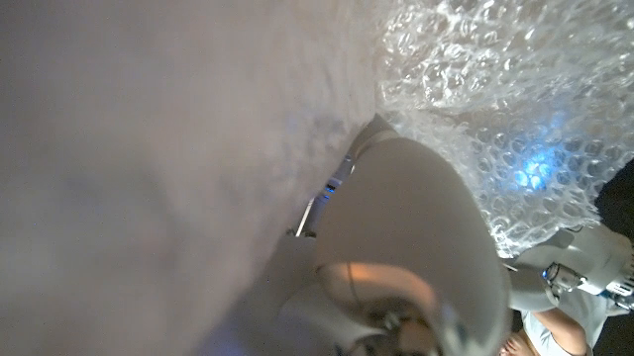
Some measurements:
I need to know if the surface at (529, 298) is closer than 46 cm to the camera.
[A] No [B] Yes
[B]
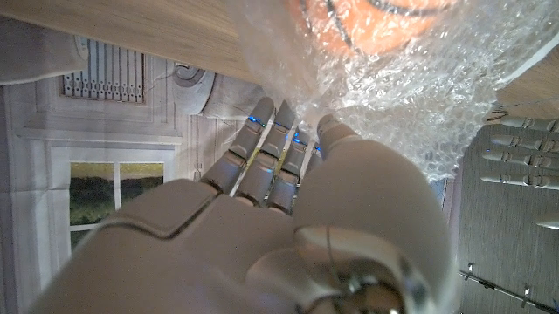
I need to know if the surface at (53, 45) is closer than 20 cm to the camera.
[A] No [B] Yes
[A]
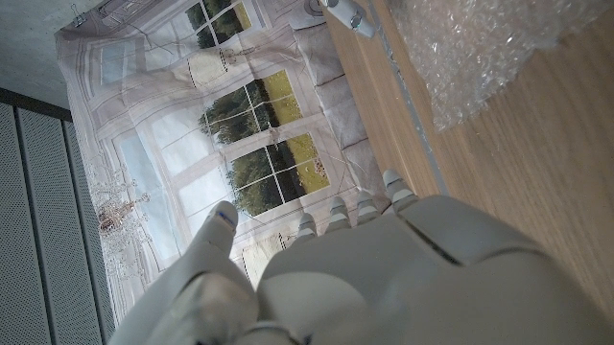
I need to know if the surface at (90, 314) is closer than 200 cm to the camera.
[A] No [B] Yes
[B]
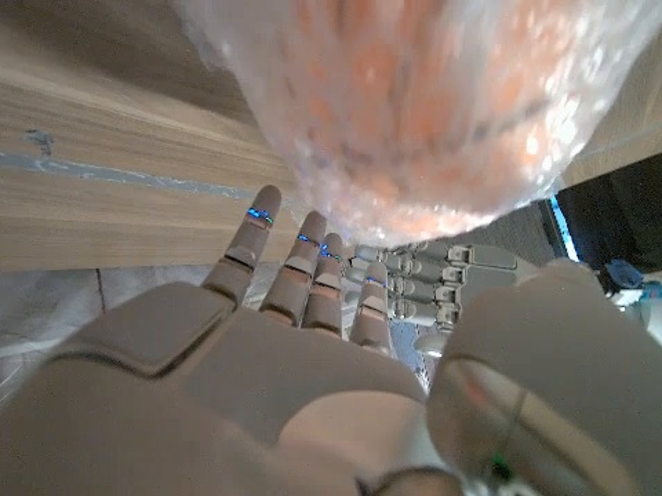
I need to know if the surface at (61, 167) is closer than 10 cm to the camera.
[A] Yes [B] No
[B]
